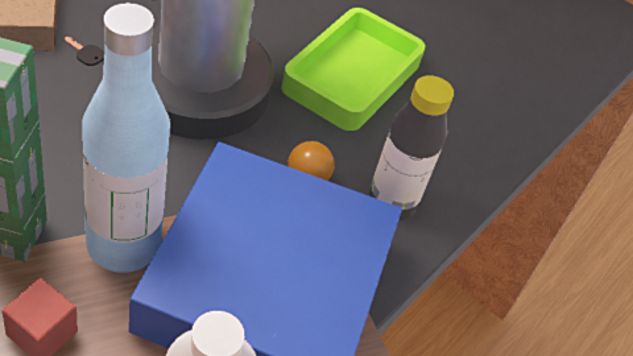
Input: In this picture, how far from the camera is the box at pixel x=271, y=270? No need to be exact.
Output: roughly 65 centimeters
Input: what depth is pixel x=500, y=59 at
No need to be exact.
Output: roughly 93 centimeters
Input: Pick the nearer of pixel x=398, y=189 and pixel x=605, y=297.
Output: pixel x=398, y=189
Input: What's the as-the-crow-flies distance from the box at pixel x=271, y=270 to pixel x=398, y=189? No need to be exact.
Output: roughly 15 centimeters
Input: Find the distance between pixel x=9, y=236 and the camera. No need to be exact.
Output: roughly 65 centimeters
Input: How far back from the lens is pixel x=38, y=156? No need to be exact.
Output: roughly 63 centimeters
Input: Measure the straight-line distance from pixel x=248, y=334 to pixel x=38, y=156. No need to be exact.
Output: roughly 20 centimeters
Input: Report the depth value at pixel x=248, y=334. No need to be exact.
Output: roughly 61 centimeters
